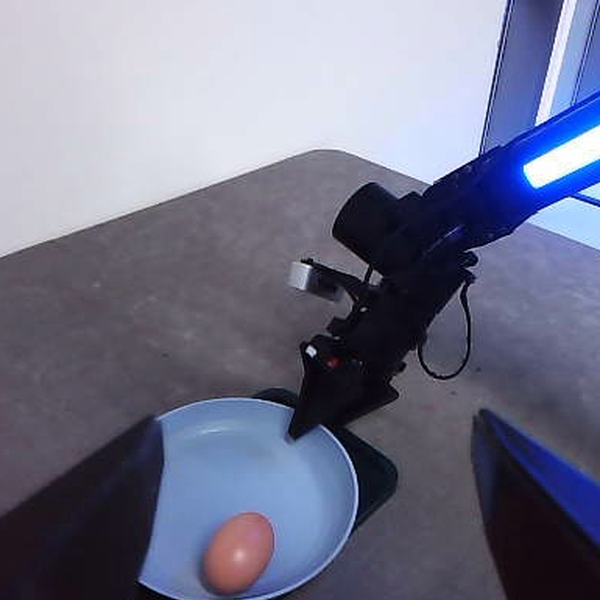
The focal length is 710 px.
Q1. Before I do anything, I need to know how wide the egg at (x=237, y=554) is.
A1. 4.4 centimetres

Q2. what is distance of the plate at (x=262, y=465) to the camera
A2. 61.4 centimetres

Q3. Can you estimate how long the egg at (x=237, y=554) is?
A3. 6.2 centimetres

Q4. Give the depth of the egg at (x=237, y=554) relative to the camera.
A4. 50.3 centimetres

Q5. Can you estimate how far the plate at (x=262, y=465) is from the egg at (x=237, y=554)?
A5. 11.5 centimetres

